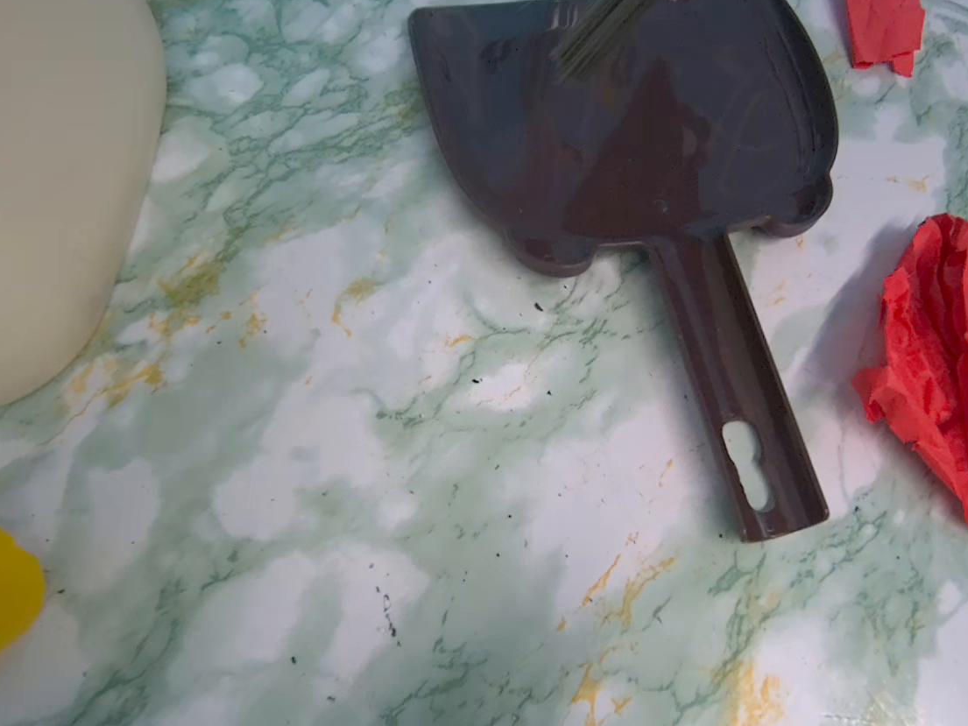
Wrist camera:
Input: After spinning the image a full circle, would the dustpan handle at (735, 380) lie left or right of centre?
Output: right
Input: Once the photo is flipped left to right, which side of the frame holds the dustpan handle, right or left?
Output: left
